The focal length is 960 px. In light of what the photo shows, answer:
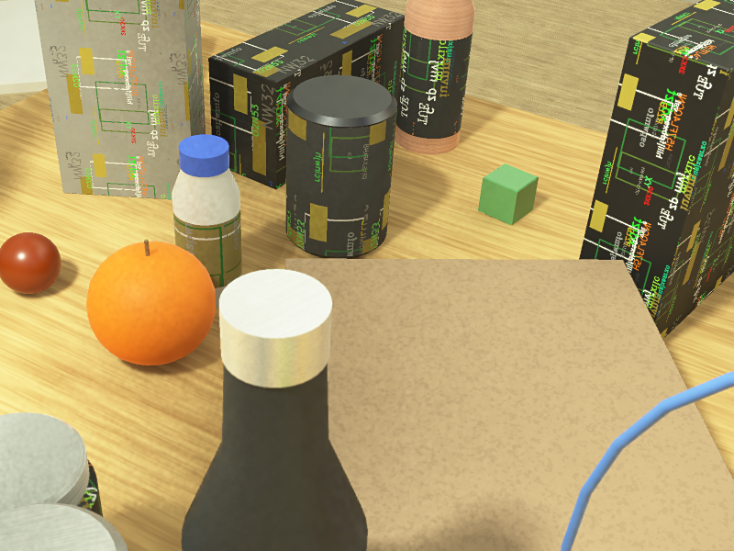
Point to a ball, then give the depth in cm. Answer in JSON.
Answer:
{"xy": [29, 263], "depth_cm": 59.9}

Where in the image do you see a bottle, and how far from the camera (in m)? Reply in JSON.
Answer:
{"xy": [208, 208], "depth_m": 0.580}

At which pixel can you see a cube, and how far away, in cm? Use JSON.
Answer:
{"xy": [507, 194], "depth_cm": 71.2}

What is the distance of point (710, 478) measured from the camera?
0.440m

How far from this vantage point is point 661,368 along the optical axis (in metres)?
0.501

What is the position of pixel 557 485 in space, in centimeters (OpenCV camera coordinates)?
(8.6, 9.5, 43.2)

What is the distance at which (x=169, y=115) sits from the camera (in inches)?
26.95

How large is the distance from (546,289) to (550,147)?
30.8 centimetres

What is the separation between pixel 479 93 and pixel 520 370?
248.5 cm

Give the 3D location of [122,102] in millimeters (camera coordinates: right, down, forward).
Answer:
(-174, -123, 679)

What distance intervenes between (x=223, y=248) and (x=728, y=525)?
0.333 m

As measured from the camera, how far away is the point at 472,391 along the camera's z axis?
0.479 metres

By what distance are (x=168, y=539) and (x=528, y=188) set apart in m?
0.384

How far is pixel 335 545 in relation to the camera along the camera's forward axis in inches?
11.38

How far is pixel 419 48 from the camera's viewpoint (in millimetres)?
757

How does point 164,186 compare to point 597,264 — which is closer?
point 597,264

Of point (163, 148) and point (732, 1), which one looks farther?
point (163, 148)

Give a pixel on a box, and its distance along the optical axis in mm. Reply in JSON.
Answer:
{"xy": [288, 61], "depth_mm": 722}

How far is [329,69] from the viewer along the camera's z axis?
746mm

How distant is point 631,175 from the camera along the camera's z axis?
557 mm
